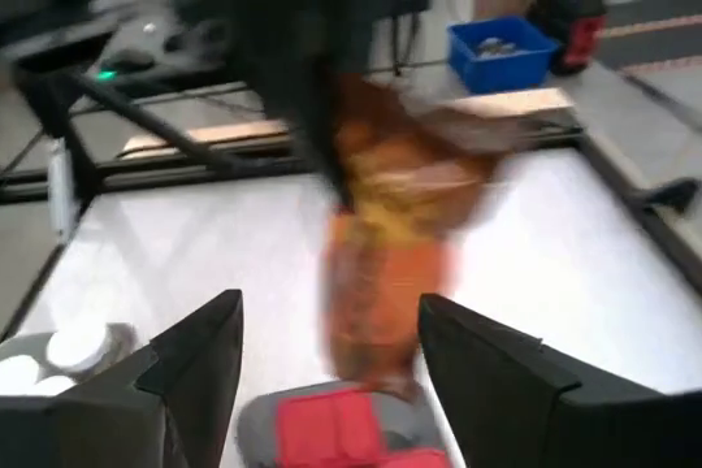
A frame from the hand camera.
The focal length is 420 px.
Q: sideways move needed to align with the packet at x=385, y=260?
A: 1.8cm to the right
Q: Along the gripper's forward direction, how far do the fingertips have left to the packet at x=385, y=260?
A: 2.4cm
